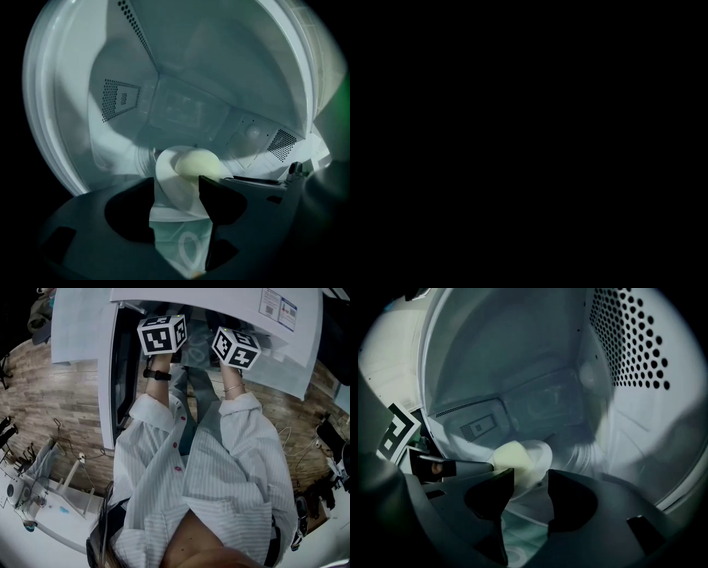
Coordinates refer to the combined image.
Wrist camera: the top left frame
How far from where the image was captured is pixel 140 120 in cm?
22.8

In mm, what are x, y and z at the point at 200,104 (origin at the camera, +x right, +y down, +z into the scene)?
(86, -122, 275)

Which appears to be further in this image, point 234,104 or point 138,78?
point 234,104

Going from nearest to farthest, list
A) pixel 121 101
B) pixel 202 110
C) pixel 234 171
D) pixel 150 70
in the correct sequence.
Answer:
1. pixel 121 101
2. pixel 150 70
3. pixel 234 171
4. pixel 202 110

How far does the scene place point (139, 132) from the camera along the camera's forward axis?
210 mm

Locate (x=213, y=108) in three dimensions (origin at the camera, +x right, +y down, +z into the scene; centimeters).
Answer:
(13.7, -11.2, 28.4)

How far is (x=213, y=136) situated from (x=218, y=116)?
90mm

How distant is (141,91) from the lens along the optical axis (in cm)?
18.6

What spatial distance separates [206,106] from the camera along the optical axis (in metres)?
0.278

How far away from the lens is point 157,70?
0.602 feet

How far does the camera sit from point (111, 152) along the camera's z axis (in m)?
0.112

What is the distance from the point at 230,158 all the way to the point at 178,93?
26.9 centimetres

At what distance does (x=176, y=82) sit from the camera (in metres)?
0.226

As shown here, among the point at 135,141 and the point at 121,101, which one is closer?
the point at 121,101

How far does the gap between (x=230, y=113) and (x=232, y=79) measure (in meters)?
0.166

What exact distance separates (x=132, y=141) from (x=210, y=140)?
296 mm

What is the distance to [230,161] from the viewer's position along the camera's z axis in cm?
23.0

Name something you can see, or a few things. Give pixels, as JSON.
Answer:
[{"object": "pale round bun", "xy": [196, 163]}, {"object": "white plate", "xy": [171, 183]}]
